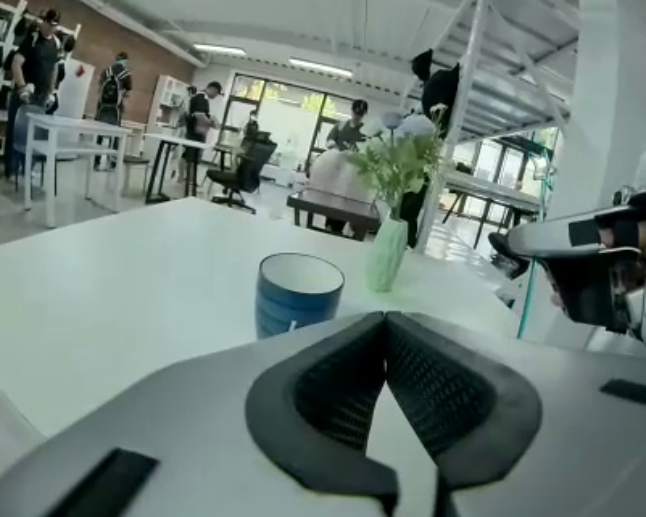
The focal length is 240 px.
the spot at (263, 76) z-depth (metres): 4.21
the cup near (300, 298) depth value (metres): 0.20
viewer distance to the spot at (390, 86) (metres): 3.80
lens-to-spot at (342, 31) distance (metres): 2.91
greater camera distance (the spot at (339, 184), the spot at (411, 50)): spot at (411, 50)
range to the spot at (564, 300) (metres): 0.15
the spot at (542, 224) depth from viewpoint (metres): 0.15
